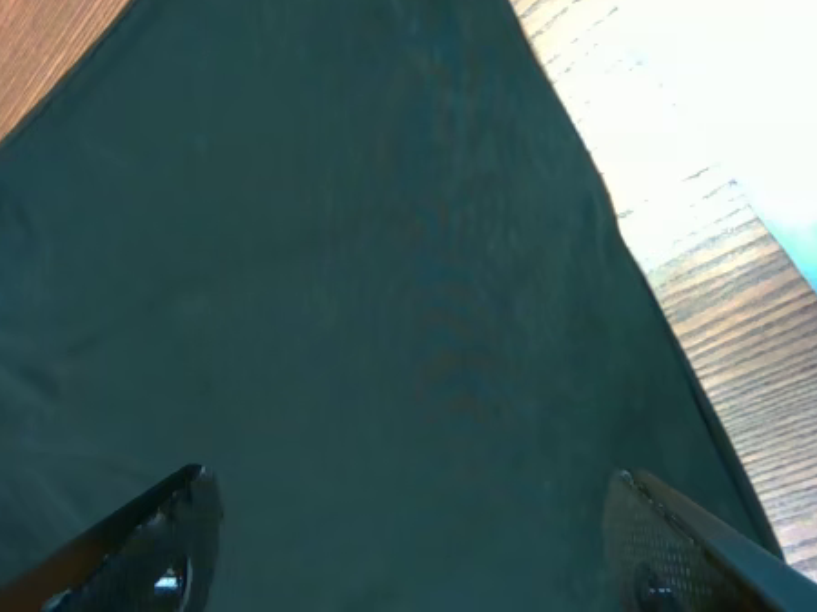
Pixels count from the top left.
lateral gap to the fabric at (273, 275) ... Left: 77 mm
the fabric at (273, 275) distance along gripper axis ... 225 mm
